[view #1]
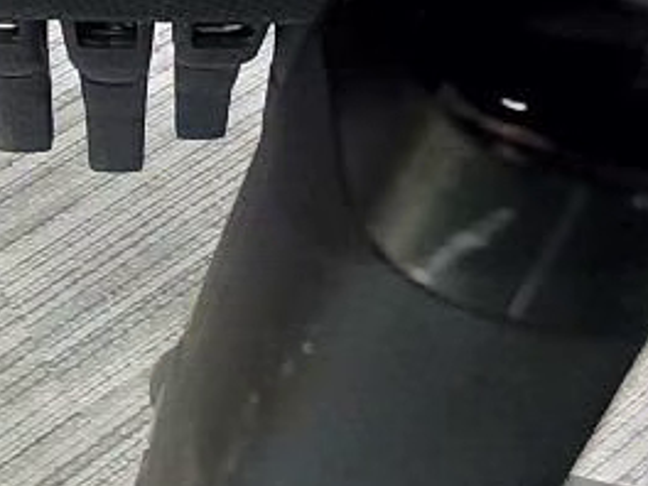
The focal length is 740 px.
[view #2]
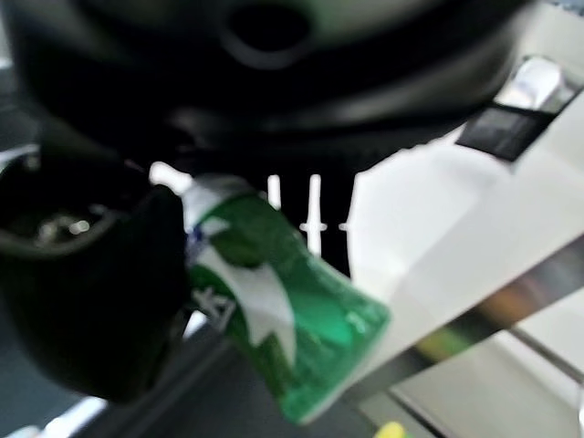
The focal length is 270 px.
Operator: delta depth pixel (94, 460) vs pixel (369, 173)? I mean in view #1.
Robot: I'd say 411 mm.
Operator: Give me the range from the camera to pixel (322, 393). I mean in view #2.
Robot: About 74 mm from the camera.
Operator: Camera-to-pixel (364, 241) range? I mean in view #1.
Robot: It's roughly 68 mm from the lens.
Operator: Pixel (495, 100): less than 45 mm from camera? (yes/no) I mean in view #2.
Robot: No
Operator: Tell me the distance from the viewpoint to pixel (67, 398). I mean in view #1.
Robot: 474 mm from the camera.
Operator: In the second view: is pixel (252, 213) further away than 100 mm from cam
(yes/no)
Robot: No
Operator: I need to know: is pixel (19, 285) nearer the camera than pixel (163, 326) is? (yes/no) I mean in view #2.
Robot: Yes
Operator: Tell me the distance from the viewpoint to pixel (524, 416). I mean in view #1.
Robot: It's roughly 75 mm from the lens.
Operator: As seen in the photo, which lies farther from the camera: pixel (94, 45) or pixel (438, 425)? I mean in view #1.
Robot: That would be pixel (94, 45).
